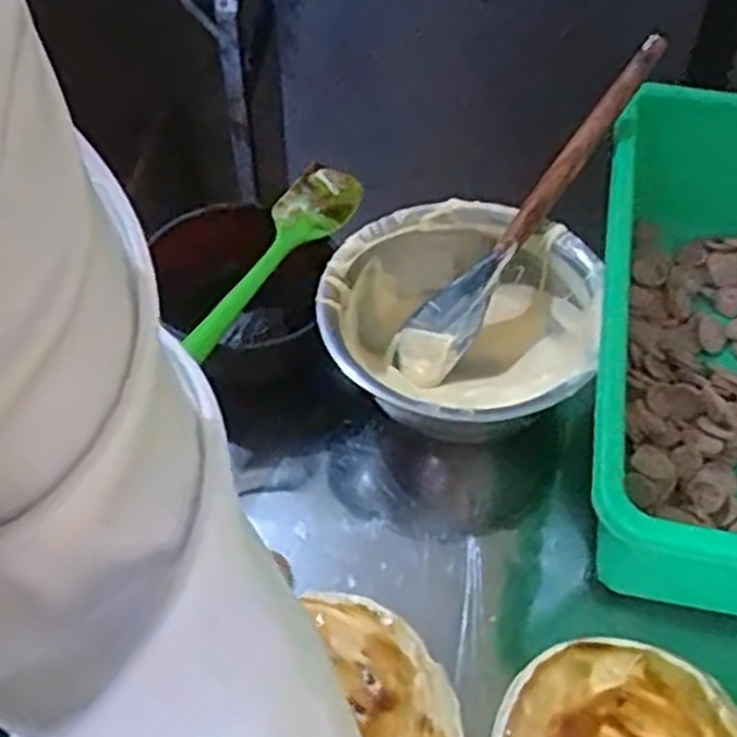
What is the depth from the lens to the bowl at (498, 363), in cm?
60.6
